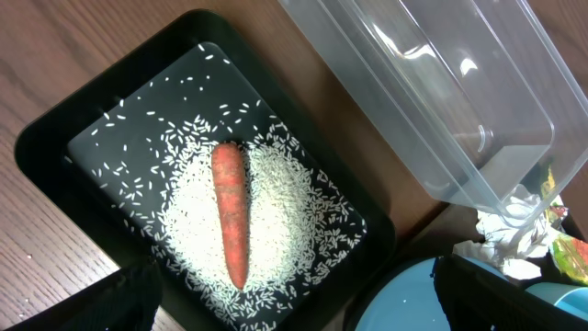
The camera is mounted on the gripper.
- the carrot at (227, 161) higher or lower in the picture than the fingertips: Higher.
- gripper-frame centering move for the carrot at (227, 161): Left: 5.8cm, down: 3.6cm.
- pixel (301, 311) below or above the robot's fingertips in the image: Below.
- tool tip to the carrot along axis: 15.8cm.
